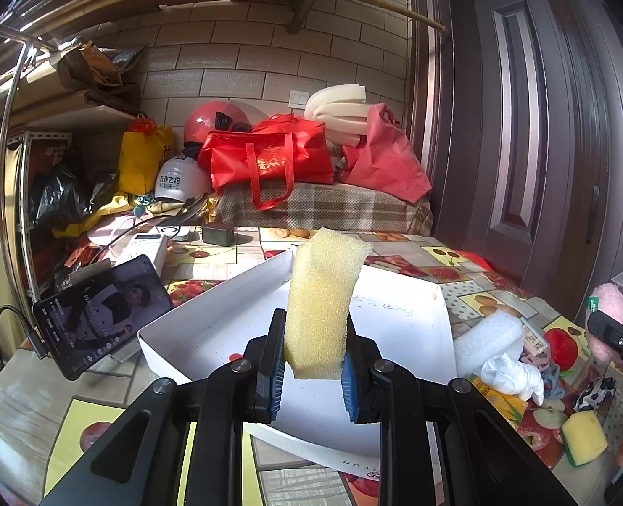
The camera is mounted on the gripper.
Prompt: What is the depth value of the tabletop at pixel [473, 291]? Measure in centimetres. Digits only.
Response: 44.7

Prompt: Compute the depth of the point at [261, 467] in camera coordinates. Measure in centimetres. Digits only.
Response: 12.7

Prompt: From where this photo was taken, how far away is the yellow sponge at pixel [322, 301]? Measure in centimetres. Digits only.
Response: 8.9

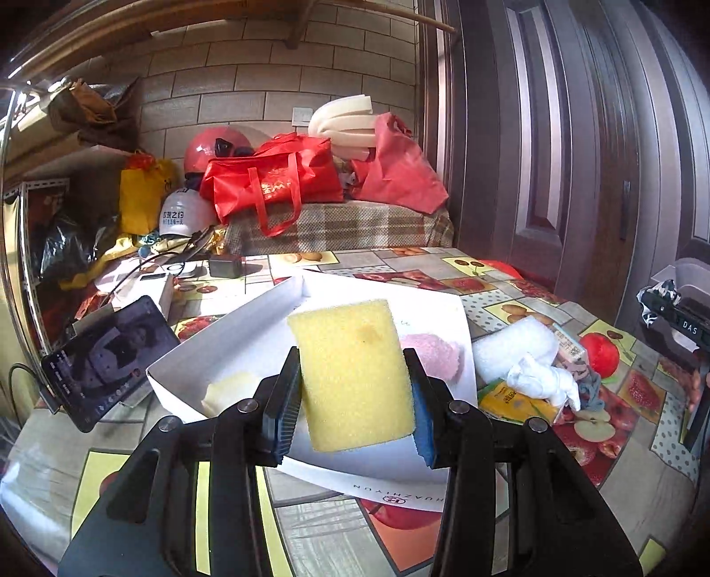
Prompt: What is the depth value of the white box at pixel [178, 362]? Measure in centimetres. Digits only.
Response: 20.9

Prompt: Compute the depth of the point at [398, 208] in camera coordinates. Measure in centimetres. Digits only.
Response: 82.4

Prompt: From where this photo was taken, how far away is the point at [295, 87]? Measure in centimetres. Digits only.
Response: 89.0

